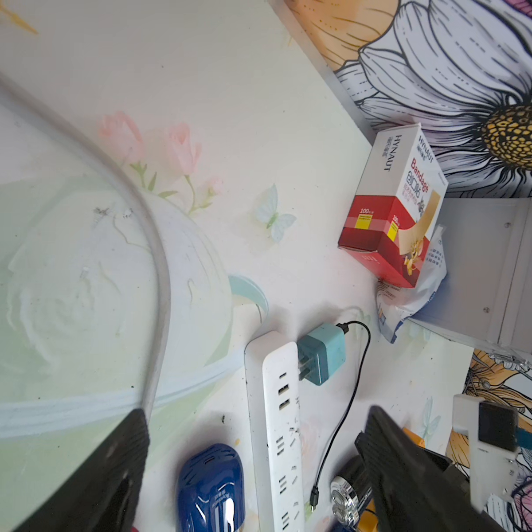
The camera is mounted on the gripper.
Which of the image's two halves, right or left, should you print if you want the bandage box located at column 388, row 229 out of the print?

left

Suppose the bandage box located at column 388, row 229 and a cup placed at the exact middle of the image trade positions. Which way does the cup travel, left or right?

right

